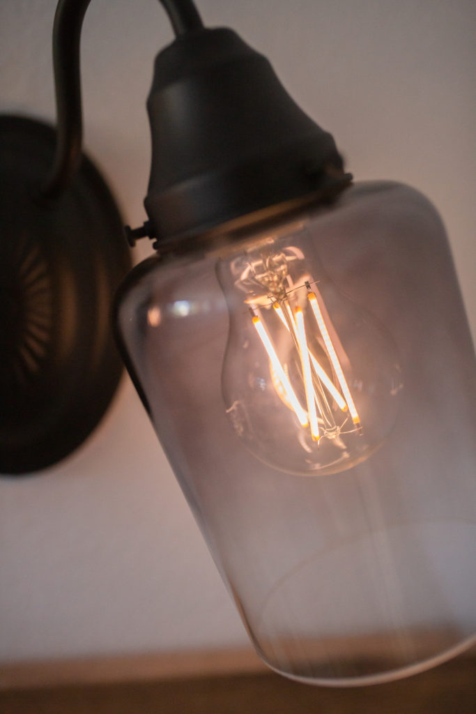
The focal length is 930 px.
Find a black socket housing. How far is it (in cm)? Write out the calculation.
Location: (230, 142)
Edges: (185, 35), (260, 219)
Size in pixels = sqrt((260 - 185)^2 + (219 - 35)^2) = 199 px
True size: about 6.0 cm
Depth = focal length * true size / size in pixels = 930 * 6.0 / 199 = 28.0 cm
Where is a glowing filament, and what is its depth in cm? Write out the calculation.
Location: (333, 357)
Edges: (309, 293), (357, 424)
Size in pixels = sqrt((357 - 309)^2 + (424 - 293)^2) = 140 px
True size: about 4.6 cm
Depth = focal length * true size / size in pixels = 930 * 4.6 / 140 = 30.6 cm
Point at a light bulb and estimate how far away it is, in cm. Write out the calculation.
Location: (302, 358)
Edges: (258, 236), (343, 470)
Size in pixels = sqrt((343 - 258)^2 + (470 - 236)^2) = 249 px
True size: about 8.3 cm
Depth = focal length * true size / size in pixels = 930 * 8.3 / 249 = 31.0 cm
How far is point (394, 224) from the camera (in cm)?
30.7
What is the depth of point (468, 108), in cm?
39.8
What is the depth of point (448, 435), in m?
0.331
